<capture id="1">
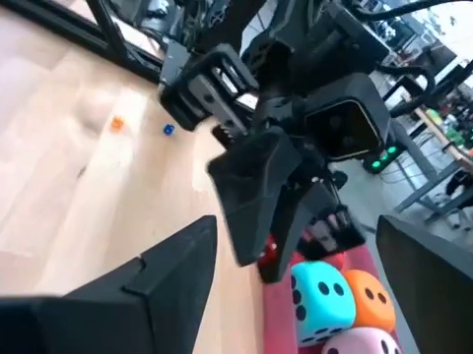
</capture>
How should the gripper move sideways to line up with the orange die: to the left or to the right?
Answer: Right
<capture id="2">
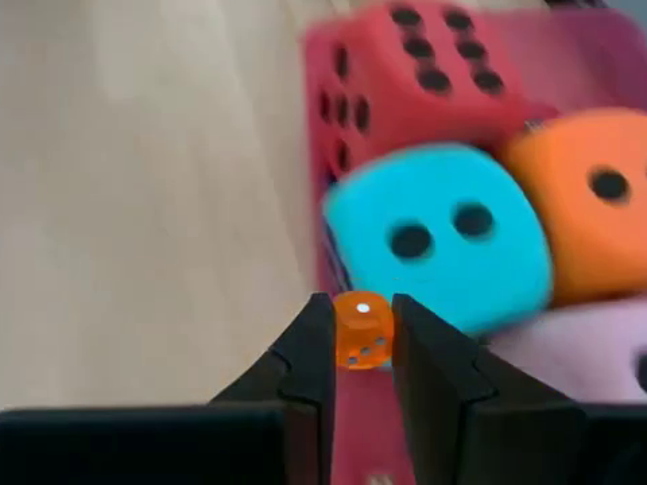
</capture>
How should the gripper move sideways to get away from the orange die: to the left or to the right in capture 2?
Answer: Left
